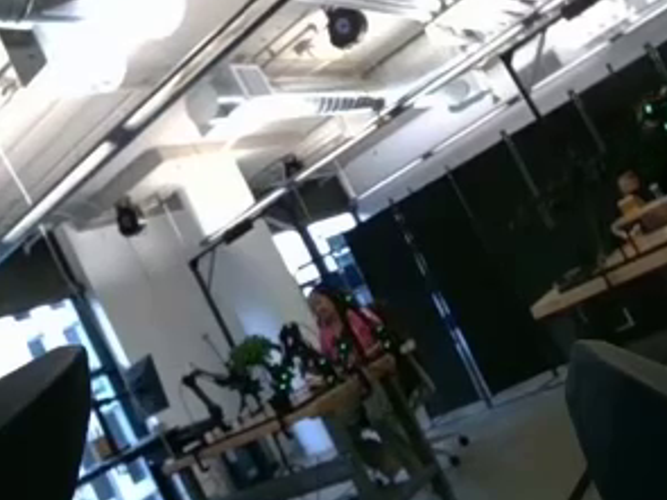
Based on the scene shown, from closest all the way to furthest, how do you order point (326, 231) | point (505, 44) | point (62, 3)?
point (62, 3)
point (505, 44)
point (326, 231)

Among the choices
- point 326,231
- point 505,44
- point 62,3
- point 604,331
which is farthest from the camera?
point 326,231

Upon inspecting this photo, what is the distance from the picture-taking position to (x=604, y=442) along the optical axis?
9.2 cm

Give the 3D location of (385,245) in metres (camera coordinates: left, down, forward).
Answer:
(-0.279, -0.024, 4.120)

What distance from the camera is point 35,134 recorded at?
3.818m

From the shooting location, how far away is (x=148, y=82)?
379.2cm

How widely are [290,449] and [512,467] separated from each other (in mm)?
958

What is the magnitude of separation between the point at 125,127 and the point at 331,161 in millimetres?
1285

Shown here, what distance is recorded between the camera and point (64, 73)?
9.550ft

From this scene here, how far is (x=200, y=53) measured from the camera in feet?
10.945

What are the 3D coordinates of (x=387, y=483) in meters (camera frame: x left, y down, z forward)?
(-0.231, 1.014, 3.202)

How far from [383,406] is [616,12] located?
197.0cm

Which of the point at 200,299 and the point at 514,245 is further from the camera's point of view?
the point at 200,299

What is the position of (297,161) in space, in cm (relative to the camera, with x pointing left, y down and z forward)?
(23.0, -53.8, 451.2)

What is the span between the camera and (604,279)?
278.3cm

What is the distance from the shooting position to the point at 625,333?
9.697 feet

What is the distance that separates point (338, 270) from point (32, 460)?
4137mm

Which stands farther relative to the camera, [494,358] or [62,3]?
[494,358]

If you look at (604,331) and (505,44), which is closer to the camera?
(604,331)

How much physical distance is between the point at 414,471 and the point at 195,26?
227.3 centimetres

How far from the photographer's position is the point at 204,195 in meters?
4.536

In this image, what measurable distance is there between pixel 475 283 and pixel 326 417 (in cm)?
114.8

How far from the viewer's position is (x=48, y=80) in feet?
9.596
